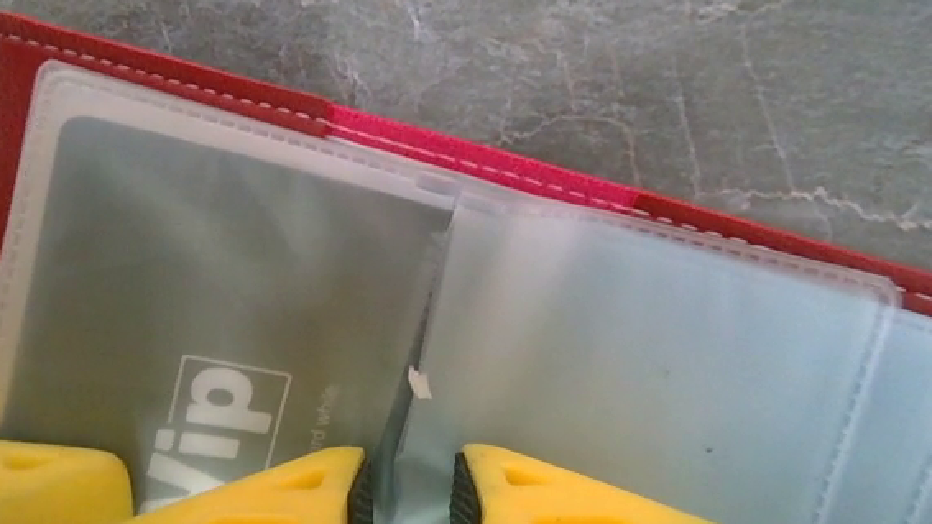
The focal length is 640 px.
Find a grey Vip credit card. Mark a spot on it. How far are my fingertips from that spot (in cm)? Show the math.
Where the fingertips would meet: at (415, 472), depth: about 9.3 cm
Grey Vip credit card: at (226, 309), depth: about 8.9 cm
Forward = object depth - fingertip depth = 8.9 - 9.3 = -0.4 cm
Right of the fingertips: about -2.6 cm
Down from the fingertips: about -2.4 cm
Straight-line distance = sqrt(forward^2 + right^2 + down^2) = sqrt((-0.4)^2 + (-2.6)^2 + (-2.4)^2) = 3.6 cm
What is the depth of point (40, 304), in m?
0.09
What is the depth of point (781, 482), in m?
0.08
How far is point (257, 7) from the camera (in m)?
0.10
